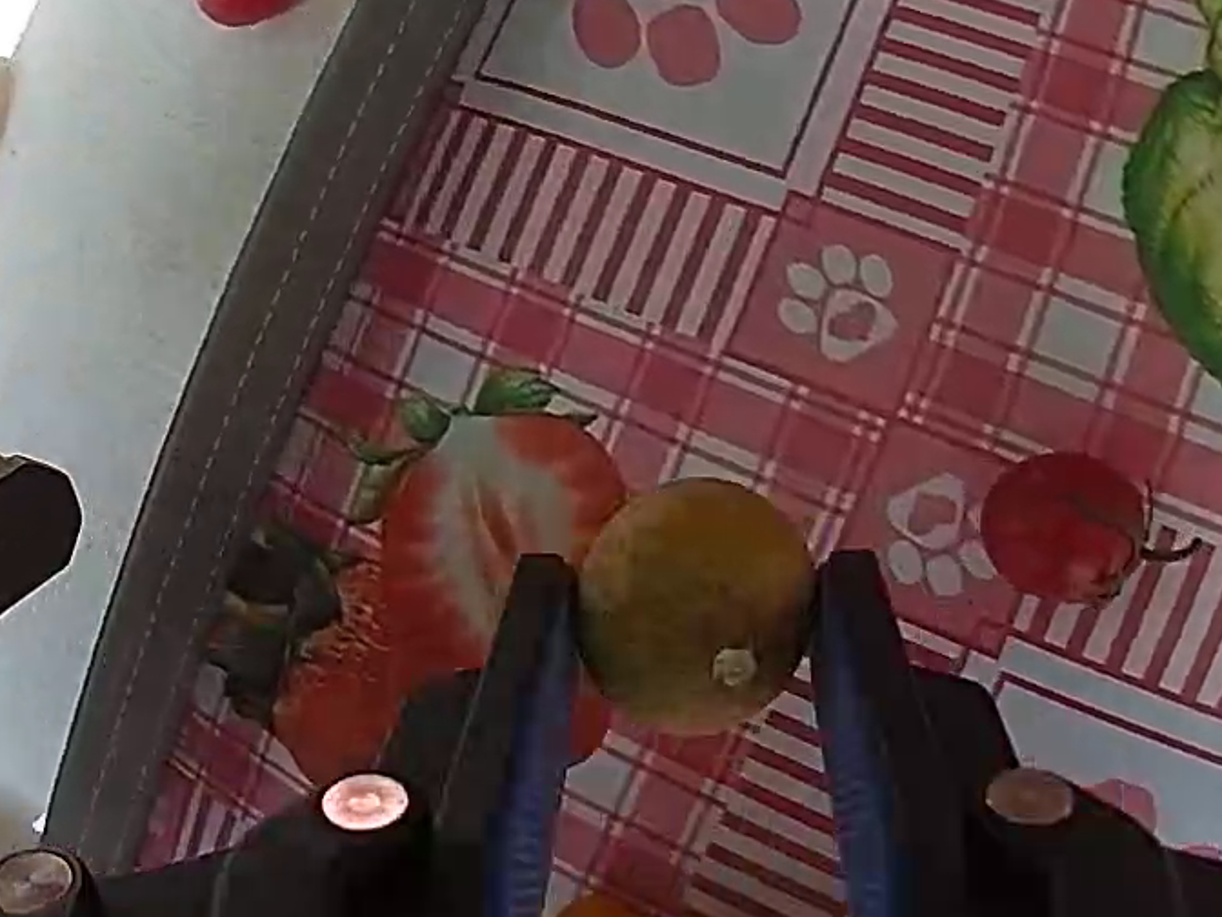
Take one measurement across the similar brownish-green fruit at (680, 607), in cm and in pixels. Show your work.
Physical size ~ 2.3 cm
Endpoints: (579, 607), (806, 607)
Size in the image = 806 - 579 = 227 px
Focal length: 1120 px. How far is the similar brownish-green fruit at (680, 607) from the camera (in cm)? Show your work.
Distance = focal length * physical size / size in the image = 1120 * 2.3 / 227 = 11.3 cm
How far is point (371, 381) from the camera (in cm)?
19.8
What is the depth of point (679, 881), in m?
0.167
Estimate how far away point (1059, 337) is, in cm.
16.6
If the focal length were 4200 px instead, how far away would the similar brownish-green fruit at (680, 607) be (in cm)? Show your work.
Distance = focal length * physical size / size in the image = 4200 * 2.3 / 227 = 42.6 cm
